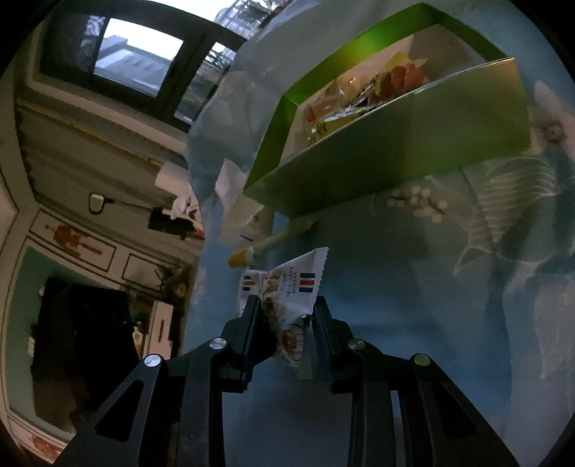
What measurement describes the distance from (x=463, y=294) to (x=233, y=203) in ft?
0.910

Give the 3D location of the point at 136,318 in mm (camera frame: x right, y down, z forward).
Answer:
(-1456, 712, 1723)

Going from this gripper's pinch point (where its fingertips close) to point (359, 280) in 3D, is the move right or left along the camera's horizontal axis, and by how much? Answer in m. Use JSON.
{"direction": "right", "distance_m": 0.052}

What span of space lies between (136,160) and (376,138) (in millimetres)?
1450

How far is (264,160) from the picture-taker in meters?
0.258

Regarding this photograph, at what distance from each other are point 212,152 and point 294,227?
524mm

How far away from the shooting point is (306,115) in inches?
11.28

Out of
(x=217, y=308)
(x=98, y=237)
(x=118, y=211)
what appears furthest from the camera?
(x=98, y=237)

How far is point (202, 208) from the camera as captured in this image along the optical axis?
2.250ft

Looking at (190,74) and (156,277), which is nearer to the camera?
(190,74)

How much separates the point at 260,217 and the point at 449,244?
215mm

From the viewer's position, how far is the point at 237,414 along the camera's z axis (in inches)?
7.62

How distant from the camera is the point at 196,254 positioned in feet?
7.022

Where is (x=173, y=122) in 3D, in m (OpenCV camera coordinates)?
(-0.709, -0.773, 1.116)

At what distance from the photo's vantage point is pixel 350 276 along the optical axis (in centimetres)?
16.3

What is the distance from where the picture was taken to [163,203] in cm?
142.3

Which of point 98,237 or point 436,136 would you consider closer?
point 436,136

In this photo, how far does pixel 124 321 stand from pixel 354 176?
22.9cm

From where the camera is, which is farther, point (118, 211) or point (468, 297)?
point (118, 211)

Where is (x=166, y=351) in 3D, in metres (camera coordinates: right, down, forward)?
(-1.109, 0.992, 1.672)

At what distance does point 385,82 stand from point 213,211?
0.586 meters

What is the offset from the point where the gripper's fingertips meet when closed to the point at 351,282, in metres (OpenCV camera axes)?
(0.048, -0.009, 0.030)

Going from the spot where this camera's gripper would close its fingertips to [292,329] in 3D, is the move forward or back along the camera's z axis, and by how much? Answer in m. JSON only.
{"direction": "back", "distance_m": 0.023}

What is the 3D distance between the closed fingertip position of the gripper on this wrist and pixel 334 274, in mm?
63

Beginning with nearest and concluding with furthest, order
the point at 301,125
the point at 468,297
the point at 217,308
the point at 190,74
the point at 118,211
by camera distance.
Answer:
the point at 468,297
the point at 301,125
the point at 217,308
the point at 190,74
the point at 118,211

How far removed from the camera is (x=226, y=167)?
0.900 ft

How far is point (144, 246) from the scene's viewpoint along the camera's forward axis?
2.021m
